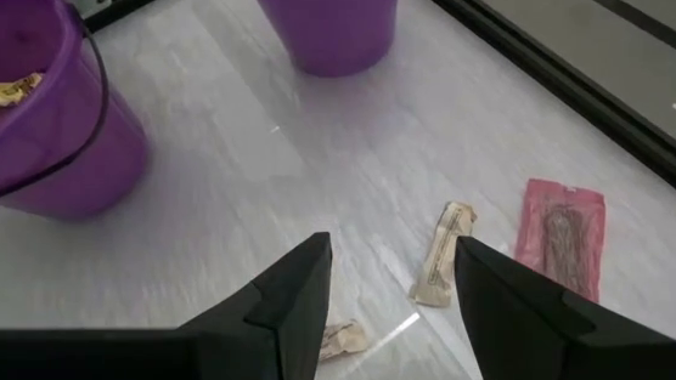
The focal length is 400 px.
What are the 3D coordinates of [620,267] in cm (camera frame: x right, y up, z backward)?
(19.4, -5.3, -25.9)

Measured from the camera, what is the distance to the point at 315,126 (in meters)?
0.36

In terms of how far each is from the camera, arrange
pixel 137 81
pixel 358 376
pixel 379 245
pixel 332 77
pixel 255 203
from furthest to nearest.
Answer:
pixel 137 81, pixel 332 77, pixel 255 203, pixel 379 245, pixel 358 376

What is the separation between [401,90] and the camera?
1.177 ft

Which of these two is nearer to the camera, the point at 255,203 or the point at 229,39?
the point at 255,203

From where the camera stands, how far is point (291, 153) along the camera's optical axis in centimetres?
35.1

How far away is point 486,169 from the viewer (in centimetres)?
30.9

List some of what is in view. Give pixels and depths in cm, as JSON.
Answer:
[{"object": "flat pink-red packet", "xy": [562, 236], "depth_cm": 27.2}]

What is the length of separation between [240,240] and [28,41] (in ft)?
0.77

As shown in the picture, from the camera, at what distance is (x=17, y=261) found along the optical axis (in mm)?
353

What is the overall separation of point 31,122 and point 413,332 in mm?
275

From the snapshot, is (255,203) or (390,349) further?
(255,203)

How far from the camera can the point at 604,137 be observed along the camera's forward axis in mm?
301

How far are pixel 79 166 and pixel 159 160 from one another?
81mm

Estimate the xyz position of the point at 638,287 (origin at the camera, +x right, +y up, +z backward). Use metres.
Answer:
(0.201, -0.065, -0.252)

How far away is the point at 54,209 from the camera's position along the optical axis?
32.2 centimetres

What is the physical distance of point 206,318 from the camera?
6.3 cm

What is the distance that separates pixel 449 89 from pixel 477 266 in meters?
0.29
